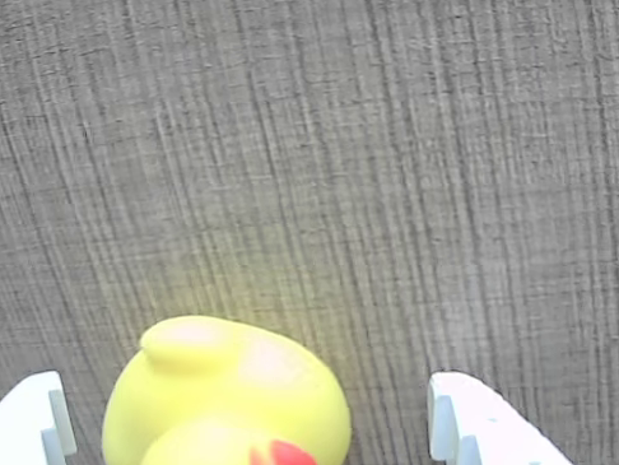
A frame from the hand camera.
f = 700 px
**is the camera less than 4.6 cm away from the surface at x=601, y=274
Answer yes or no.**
No

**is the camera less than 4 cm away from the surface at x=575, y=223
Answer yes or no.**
No

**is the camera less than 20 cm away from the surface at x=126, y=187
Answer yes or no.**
Yes

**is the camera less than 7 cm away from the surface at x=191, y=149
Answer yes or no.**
No

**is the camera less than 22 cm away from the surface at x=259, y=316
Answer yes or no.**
Yes

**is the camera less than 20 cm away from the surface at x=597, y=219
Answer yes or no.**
Yes

